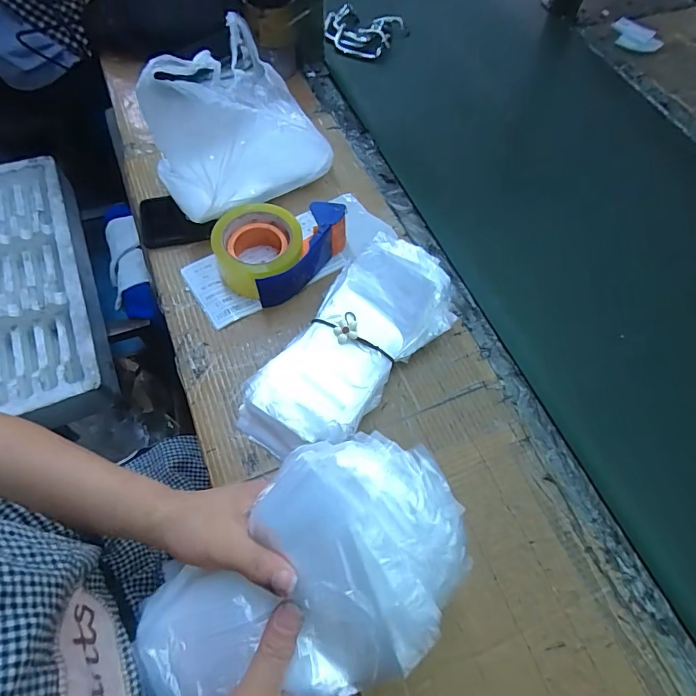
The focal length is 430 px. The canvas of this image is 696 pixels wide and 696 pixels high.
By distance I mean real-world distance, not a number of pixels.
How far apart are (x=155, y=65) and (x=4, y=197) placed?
2.134 feet

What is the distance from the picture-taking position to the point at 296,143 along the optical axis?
1.733ft

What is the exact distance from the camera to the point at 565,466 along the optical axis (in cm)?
44.4

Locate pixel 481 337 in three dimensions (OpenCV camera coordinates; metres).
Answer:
(0.159, -0.012, 0.510)

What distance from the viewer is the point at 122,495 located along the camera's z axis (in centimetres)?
31.5

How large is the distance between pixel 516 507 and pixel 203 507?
296 mm

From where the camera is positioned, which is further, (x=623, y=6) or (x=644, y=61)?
(x=623, y=6)

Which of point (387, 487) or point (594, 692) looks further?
point (594, 692)

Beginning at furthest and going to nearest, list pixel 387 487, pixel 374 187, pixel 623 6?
pixel 623 6, pixel 374 187, pixel 387 487

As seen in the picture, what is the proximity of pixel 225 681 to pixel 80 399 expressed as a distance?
51.9 centimetres

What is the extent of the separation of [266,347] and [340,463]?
0.792 feet

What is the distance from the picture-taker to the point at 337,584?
256 millimetres

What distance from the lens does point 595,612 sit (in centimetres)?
38.2

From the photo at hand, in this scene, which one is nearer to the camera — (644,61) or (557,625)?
(557,625)

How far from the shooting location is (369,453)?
292 millimetres

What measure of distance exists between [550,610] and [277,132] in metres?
0.568

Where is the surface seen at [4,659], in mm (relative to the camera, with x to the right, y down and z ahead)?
(-151, 136, 188)

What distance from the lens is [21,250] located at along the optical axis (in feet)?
2.554

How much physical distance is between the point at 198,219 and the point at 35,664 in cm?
44.9

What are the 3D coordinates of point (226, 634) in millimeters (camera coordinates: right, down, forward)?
(-80, 190, 283)

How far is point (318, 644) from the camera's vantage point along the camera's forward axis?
27.0cm

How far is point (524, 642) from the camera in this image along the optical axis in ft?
1.213

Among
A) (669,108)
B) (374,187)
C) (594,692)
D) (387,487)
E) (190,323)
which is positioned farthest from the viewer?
(669,108)
